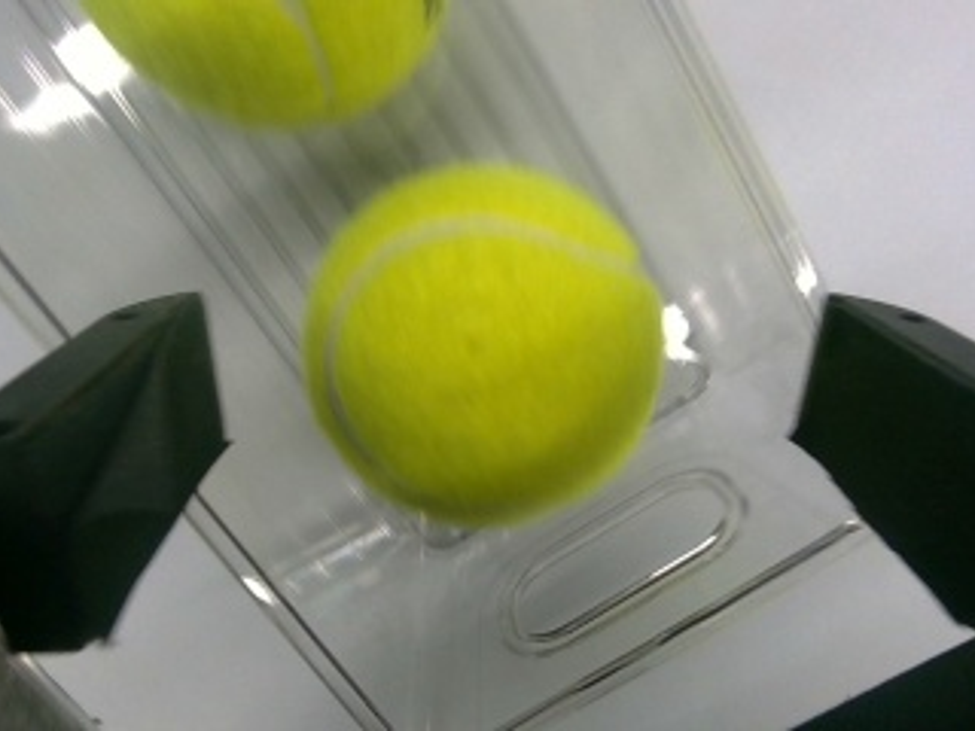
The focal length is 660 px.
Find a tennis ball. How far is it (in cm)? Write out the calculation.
Location: (272, 62)
Opposite edges: (132, 63), (418, 63)
Apparent span = 418 - 132 = 286 px
True span ≈ 4.6 cm
Depth = focal length · true span / apparent span = 660 · 4.6 / 286 = 10.6 cm
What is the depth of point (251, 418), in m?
0.170
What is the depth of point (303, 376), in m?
0.169
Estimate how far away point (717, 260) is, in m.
0.169
